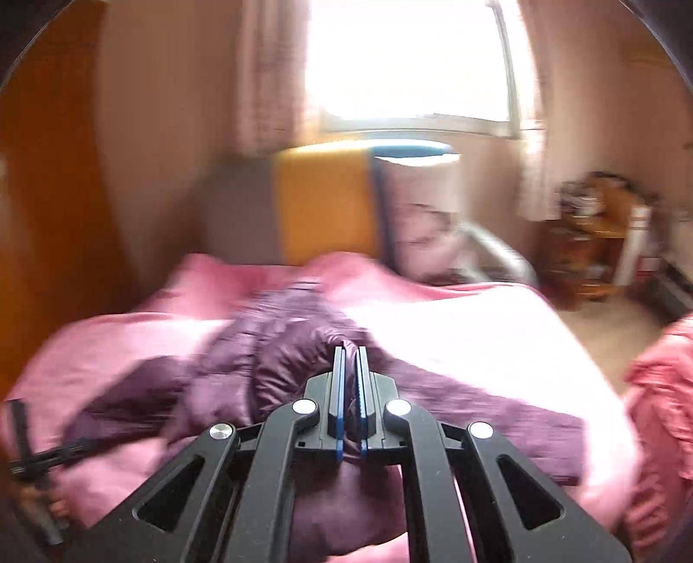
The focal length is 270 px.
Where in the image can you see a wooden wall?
(39, 217)

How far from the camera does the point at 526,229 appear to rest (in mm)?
1450

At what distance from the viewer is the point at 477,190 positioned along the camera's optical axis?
131.9 cm

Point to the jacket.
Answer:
[295, 360]

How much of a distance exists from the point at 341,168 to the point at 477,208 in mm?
876

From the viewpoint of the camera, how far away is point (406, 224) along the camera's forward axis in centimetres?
96.8

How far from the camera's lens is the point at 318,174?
0.98 m

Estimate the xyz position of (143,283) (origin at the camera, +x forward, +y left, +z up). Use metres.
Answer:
(1.266, 1.269, 0.038)

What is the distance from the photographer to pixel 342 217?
1028mm

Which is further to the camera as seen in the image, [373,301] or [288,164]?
[288,164]

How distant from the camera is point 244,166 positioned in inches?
38.08

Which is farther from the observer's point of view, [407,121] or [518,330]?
[407,121]

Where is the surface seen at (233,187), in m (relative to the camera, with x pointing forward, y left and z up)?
(0.981, 0.488, 0.429)

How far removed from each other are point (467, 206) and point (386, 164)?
0.69m

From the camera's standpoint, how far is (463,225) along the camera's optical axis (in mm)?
1022

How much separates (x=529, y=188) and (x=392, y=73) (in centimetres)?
97.9

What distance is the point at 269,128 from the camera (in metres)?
1.04

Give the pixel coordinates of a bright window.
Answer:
[412, 65]

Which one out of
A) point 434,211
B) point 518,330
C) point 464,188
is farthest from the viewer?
point 464,188

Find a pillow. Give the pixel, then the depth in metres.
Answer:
(420, 225), 0.965 metres

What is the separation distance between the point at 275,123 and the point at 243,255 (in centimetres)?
63.8
